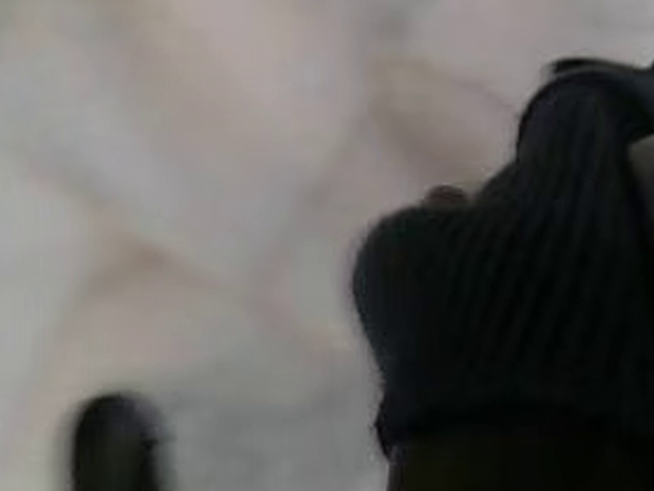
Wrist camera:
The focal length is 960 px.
farther item, point 645,290 vs point 129,212:
point 129,212
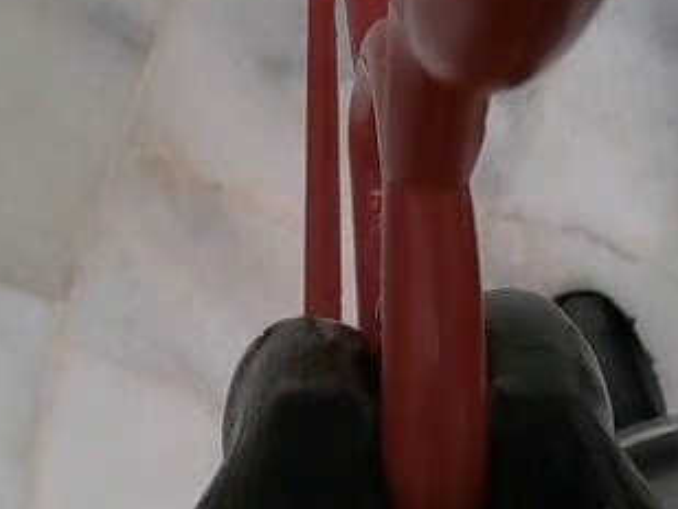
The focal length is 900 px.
farther item, point 18,16 vs point 466,38:
point 18,16
